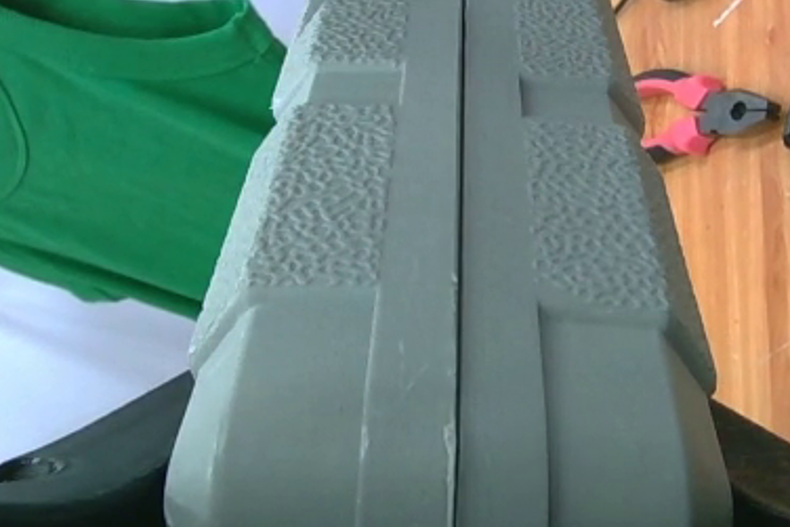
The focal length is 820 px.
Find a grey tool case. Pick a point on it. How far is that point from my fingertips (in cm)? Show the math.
Where the fingertips would meet: at (448, 324), depth ~ 14.9 cm
Grey tool case: at (515, 414), depth ~ 6.0 cm
Forward = object depth - fingertip depth = 6.0 - 14.9 = -8.9 cm
Right of the fingertips ~ 0.5 cm
Down from the fingertips ~ -0.5 cm
Total distance = sqrt(forward**2 + right**2 + down**2) = sqrt((-8.9)**2 + 0.5**2 + (-0.5)**2) = 8.9 cm
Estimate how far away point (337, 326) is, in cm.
6.5
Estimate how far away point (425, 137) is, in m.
0.083
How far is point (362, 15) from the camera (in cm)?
10.1
